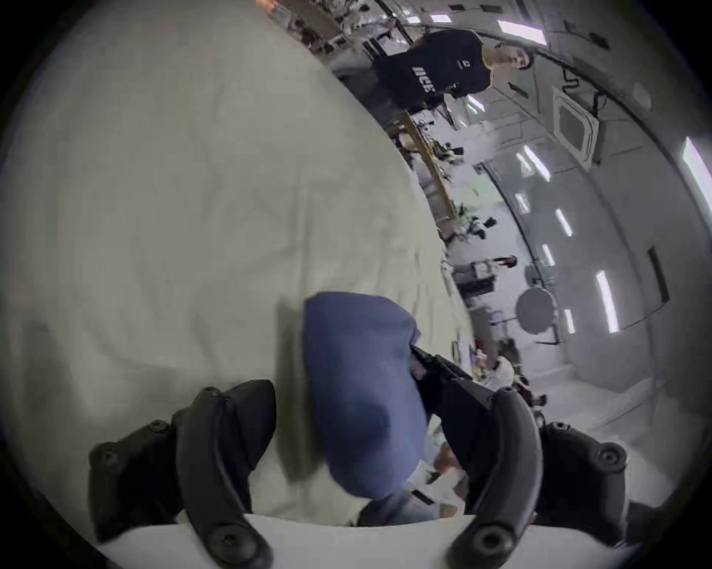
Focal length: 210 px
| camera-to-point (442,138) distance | 5.399 m |
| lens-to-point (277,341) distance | 0.132 m |
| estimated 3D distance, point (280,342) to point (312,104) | 0.375 m |
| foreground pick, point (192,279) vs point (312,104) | point (192,279) |
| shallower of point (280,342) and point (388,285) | point (280,342) |
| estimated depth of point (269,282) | 0.137 m |
